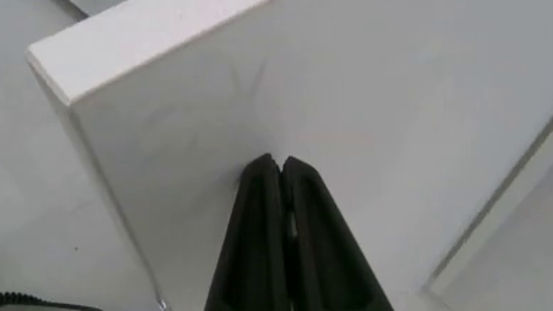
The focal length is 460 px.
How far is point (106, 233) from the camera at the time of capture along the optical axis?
0.899m

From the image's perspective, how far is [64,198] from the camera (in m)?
0.944

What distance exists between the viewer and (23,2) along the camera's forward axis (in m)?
1.310

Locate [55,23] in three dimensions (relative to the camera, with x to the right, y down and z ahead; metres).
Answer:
(-0.602, -0.361, 1.267)

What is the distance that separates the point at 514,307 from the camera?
2.628ft

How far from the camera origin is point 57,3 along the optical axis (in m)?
1.317

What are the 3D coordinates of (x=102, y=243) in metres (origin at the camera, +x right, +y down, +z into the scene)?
(-0.338, 0.173, 0.885)

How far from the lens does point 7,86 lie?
1116 mm

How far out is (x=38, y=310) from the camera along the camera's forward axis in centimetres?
57.3

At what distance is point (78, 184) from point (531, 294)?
2.909 ft

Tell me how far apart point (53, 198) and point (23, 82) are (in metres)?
0.364

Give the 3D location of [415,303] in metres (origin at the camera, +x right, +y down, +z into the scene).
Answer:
(0.240, 0.257, 0.808)

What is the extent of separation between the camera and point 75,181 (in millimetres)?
967

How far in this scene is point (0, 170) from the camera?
3.184 ft

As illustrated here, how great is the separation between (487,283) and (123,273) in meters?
0.655
